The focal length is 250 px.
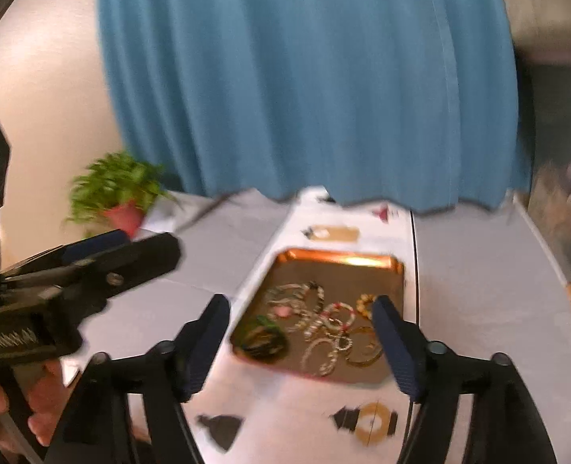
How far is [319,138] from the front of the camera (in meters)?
0.596

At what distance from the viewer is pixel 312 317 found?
36.6cm

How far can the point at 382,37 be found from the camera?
0.348 metres

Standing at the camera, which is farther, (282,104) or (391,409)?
(282,104)

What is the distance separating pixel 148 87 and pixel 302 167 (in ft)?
1.977

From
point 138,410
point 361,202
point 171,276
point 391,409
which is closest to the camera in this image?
point 391,409

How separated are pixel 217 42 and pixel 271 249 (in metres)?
0.596

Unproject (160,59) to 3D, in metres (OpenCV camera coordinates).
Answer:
(-0.392, -0.520, 0.541)

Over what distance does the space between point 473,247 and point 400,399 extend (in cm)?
34.9

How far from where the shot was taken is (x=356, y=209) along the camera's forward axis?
61.9cm

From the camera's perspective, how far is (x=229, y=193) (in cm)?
82.4

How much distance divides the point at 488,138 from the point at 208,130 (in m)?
0.741

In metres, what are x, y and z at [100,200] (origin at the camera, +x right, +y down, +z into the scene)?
(-0.607, -0.102, 0.633)

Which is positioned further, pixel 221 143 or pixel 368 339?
pixel 221 143

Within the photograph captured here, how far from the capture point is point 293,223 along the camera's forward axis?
61.7 cm

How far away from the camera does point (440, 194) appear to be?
1.539 ft

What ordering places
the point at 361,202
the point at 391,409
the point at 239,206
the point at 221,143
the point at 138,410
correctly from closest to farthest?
the point at 391,409, the point at 138,410, the point at 361,202, the point at 221,143, the point at 239,206

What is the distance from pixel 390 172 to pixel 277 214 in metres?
0.318

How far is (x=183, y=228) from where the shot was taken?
0.722 m

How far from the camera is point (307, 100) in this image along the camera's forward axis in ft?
1.799

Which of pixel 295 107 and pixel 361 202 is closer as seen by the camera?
pixel 295 107

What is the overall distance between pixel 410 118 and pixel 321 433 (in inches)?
21.83

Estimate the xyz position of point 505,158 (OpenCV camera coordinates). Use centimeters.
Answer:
(49.0, -16.7, 36.8)
